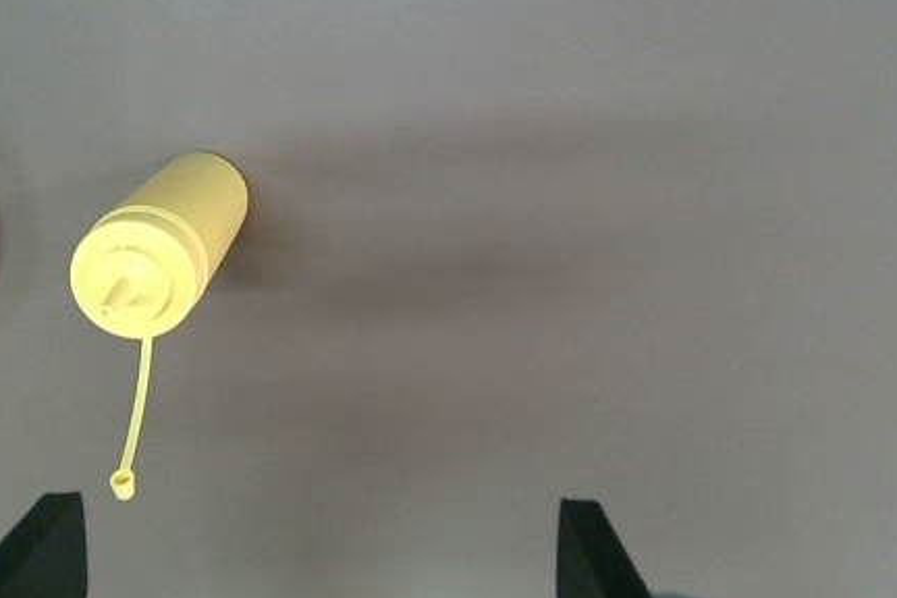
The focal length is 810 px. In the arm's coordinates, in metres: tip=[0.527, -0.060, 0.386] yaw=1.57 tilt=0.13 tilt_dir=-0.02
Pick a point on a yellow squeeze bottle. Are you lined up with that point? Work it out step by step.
Yellow squeeze bottle: pixel (150, 260)
Spot straight below the gripper: (361, 171)
Offset right in the image ≈ -0.097 m
Offset up in the image ≈ -0.010 m
Image right, in the arm's axes = (cos(yaw), sin(yaw)) = (cos(1.57), sin(1.57)) = (0.001, 1.000)
Image up, in the arm's axes = (-sin(yaw), cos(yaw)) = (-1.000, 0.001)
Move = offset right × image right + offset up × image up = -0.097 × (0.001, 1.000) + (-0.010) × (-1.000, 0.001) = (0.010, -0.097) m
New position = tip + move = (0.527, -0.060) + (0.010, -0.097) = (0.537, -0.157) m
Distance to move = √(0.010² + (-0.097)²) = 0.098 m
Lined up (within 0.02 m)? 0.098 ≥ 0.02, so no
